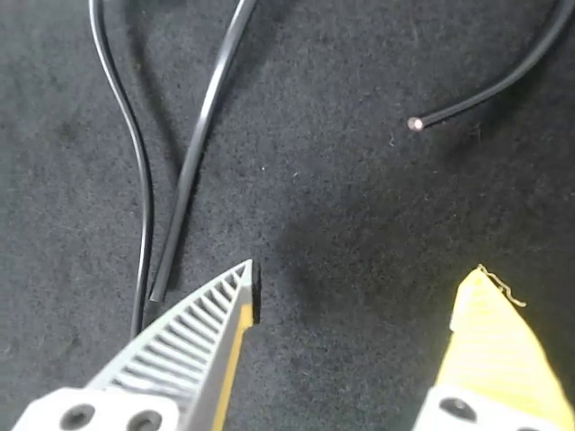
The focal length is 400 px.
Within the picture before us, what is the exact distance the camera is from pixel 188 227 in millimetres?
153

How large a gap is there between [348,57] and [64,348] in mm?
159

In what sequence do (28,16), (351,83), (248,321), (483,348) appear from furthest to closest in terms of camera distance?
(28,16) → (351,83) → (248,321) → (483,348)

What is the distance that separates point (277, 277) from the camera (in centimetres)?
14.6

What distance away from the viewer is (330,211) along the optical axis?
14.0 cm

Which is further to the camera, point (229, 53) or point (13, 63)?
point (13, 63)

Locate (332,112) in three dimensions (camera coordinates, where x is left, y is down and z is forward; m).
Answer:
(-0.016, -0.036, 0.139)

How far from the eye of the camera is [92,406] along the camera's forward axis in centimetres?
7.2

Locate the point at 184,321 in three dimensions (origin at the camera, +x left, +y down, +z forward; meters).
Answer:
(0.025, 0.026, 0.100)

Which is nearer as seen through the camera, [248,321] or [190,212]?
[248,321]

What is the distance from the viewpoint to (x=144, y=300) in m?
0.157

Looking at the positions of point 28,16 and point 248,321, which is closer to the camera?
point 248,321

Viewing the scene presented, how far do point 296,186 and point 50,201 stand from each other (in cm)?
10.3

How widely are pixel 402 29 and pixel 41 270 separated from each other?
16.6 centimetres

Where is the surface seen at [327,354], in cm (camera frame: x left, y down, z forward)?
(-1.5, 4.8, 14.3)

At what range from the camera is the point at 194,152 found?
14.9 cm

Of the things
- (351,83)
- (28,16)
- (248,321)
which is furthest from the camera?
(28,16)

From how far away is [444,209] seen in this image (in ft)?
0.433

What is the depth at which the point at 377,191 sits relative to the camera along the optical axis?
0.136 meters

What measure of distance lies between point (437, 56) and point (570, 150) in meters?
0.050

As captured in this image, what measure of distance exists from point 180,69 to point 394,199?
0.300 ft

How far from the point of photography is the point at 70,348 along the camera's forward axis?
0.167 m

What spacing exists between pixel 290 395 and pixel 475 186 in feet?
0.315
